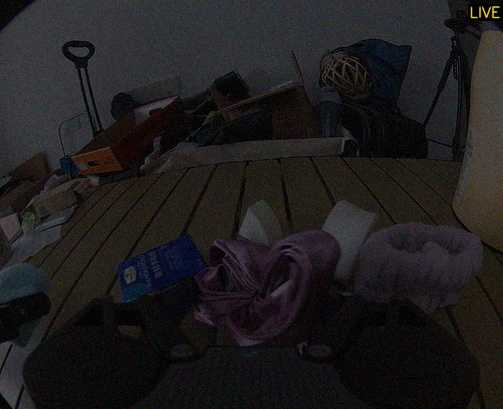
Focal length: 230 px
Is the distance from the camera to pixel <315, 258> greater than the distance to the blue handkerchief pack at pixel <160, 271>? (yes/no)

No

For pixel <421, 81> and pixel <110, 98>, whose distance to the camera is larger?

Pixel <110, 98>

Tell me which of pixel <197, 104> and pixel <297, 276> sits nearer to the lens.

Pixel <297, 276>

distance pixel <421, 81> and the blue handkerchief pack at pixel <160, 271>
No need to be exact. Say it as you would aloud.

One hundred twenty-one centimetres

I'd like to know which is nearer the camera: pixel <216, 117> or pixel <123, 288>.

Pixel <123, 288>

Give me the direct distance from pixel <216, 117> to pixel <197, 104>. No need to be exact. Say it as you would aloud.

Twenty-four centimetres

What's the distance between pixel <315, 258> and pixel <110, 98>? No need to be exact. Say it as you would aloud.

One hundred nineteen centimetres

